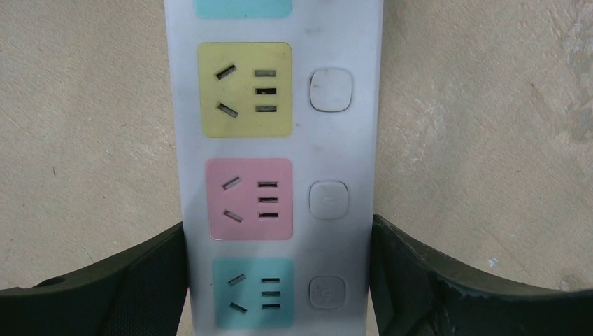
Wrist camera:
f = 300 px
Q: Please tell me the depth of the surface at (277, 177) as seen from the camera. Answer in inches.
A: 5 inches
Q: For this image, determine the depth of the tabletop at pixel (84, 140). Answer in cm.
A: 14 centimeters
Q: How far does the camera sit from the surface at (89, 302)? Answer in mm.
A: 63 millimeters
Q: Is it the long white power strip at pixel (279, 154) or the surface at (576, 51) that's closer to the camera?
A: The long white power strip at pixel (279, 154)
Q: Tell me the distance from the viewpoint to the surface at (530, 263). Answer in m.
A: 0.16 meters
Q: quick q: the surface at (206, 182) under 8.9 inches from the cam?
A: Yes
